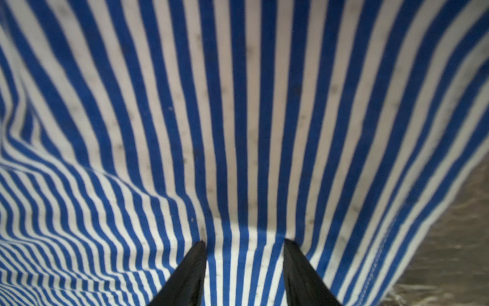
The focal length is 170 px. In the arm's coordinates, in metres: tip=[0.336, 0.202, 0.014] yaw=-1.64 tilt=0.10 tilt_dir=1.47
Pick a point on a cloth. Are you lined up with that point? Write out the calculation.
Cloth: at (238, 124)
Spot straight below the gripper: (245, 248)
Offset right in the picture: about -0.004 m
Offset up in the picture: about 0.066 m
Picture right, in the arm's axes = (cos(yaw), sin(yaw)) = (cos(-1.64), sin(-1.64)) = (-0.069, -0.998)
Picture up, in the arm's axes = (-sin(yaw), cos(yaw)) = (0.998, -0.069)
Move = offset right * picture right + offset up * picture up = -0.004 * (-0.069, -0.998) + 0.066 * (0.998, -0.069) = (0.066, -0.001) m
New position = tip + move = (0.336, 0.202) + (0.066, -0.001) = (0.402, 0.201) m
Length of the move = sqrt(0.066^2 + (-0.001)^2) = 0.066 m
Lined up (within 0.02 m)? 0.066 >= 0.02, so no
